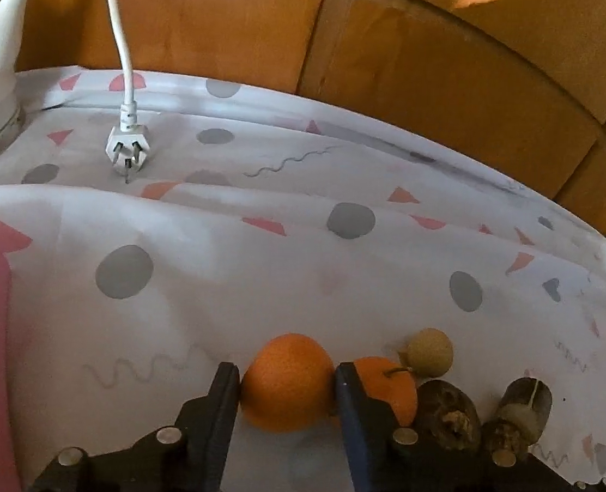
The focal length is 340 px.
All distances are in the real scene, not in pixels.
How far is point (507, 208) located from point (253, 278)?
31.2cm

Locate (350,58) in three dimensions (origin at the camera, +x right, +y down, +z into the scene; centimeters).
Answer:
(4.7, -18.1, 28.4)

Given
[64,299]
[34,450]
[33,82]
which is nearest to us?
[34,450]

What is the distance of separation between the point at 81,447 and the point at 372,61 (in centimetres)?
35.6

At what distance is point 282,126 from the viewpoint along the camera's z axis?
0.298 metres

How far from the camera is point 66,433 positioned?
3.57 inches

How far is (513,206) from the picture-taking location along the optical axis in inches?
13.29

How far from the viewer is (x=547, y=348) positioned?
0.209 m

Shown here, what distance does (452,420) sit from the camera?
0.124 m

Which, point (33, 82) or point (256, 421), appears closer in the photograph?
point (256, 421)

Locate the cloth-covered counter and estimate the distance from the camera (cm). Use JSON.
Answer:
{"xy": [190, 242], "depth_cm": 16.6}

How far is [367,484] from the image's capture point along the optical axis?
61 mm

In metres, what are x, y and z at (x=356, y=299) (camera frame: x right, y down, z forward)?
(0.029, 0.029, 0.182)

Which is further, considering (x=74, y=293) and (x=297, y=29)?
(x=297, y=29)

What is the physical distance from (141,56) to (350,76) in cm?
20.6

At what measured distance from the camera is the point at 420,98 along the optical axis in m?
0.308

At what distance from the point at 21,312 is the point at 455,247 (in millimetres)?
269

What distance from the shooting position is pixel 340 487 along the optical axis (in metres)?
0.111
